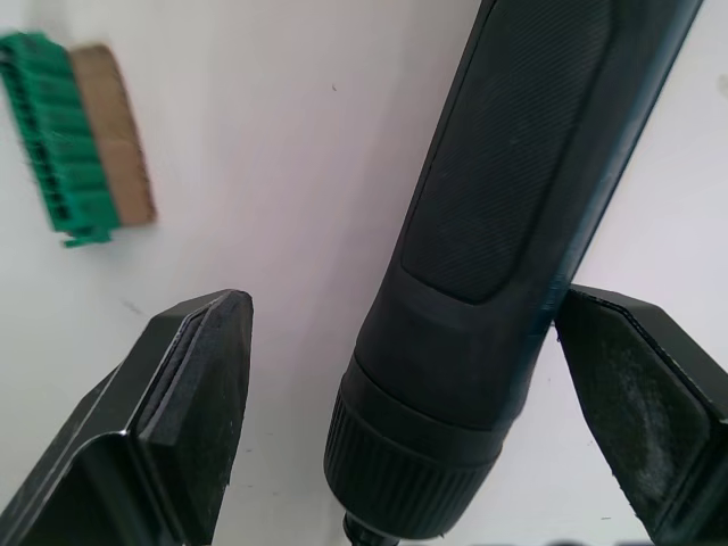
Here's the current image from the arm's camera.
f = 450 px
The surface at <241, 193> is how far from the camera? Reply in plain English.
It's 117mm away.
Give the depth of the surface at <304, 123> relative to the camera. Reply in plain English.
About 111mm.
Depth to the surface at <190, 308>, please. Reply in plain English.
Approximately 81mm.
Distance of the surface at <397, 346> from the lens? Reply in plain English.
Depth: 89mm.
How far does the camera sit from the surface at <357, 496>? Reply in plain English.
The depth is 97mm.
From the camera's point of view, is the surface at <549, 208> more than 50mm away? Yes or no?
yes
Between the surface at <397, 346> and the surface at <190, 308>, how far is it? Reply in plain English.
The distance is about 40mm.
